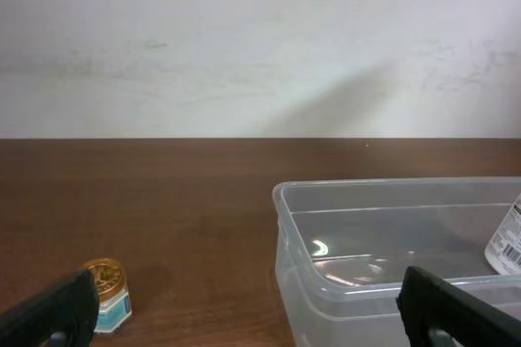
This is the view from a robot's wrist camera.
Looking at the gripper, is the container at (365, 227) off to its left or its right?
right
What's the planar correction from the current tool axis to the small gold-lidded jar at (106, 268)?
11.6 centimetres to the left, then 10.5 centimetres down
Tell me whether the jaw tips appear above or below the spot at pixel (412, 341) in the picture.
above
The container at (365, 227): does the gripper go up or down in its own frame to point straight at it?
down
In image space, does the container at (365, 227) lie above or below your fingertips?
above
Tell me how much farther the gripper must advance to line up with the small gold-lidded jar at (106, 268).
11.9 centimetres
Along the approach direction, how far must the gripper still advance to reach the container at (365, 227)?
20.3 centimetres
